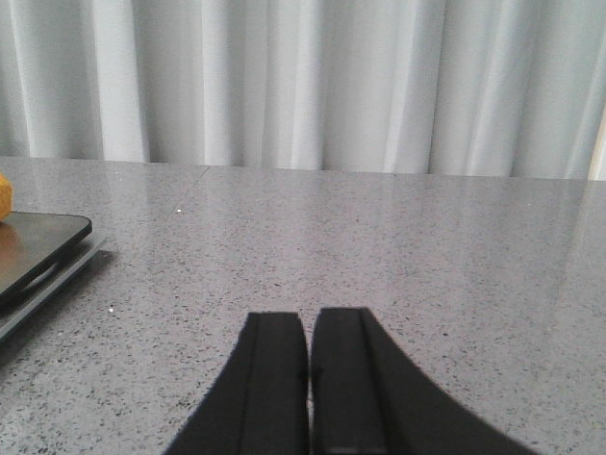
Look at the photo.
**Question:** At what distance from the camera does the point at (101, 404) appear (millimeters)? Digits only.
**Answer:** 243

**Question:** What distance separates the point at (171, 111) from the camera (millimeters)? Digits only.
**Answer:** 696

**Question:** Determine the distance from the point at (186, 17) to the point at (171, 111). Use millimeters. Digits only.
**Answer:** 130

